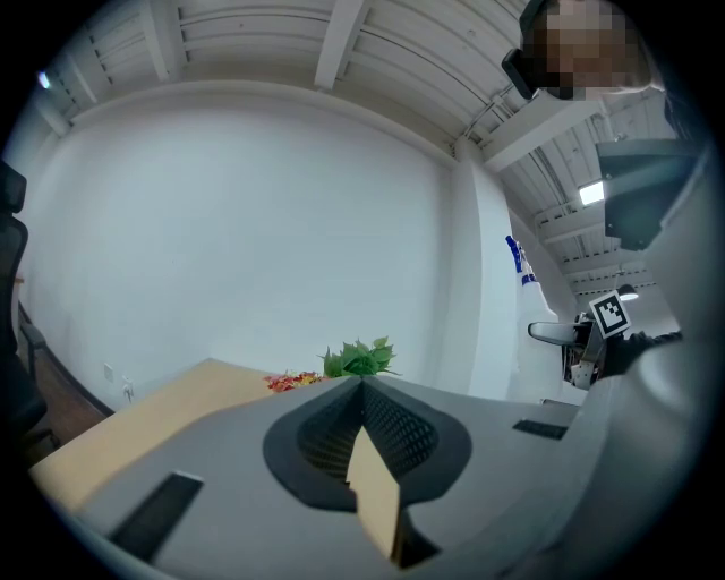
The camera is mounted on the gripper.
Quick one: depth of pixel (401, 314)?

roughly 44.9 in

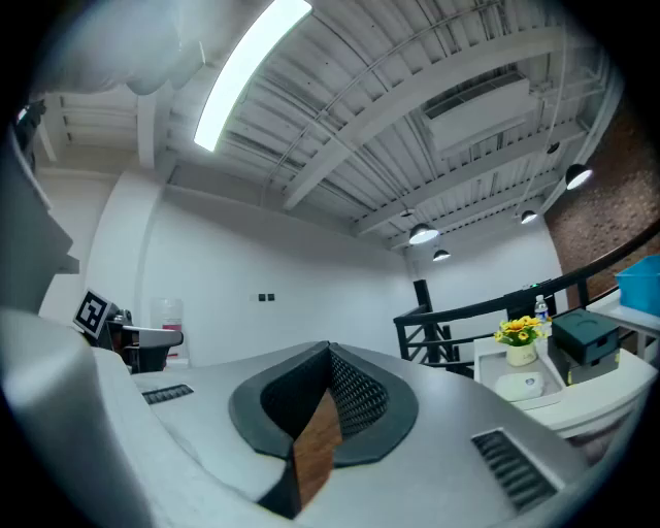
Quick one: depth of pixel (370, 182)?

roughly 114.0 in

